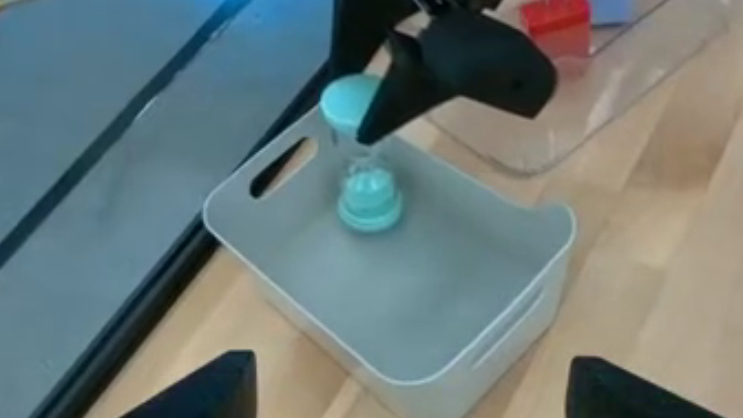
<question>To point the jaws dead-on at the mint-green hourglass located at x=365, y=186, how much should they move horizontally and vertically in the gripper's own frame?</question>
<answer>You'd move 0.004 meters right and 0.062 meters down.</answer>
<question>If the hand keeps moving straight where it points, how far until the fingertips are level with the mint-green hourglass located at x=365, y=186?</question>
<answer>It's 0.368 meters.</answer>
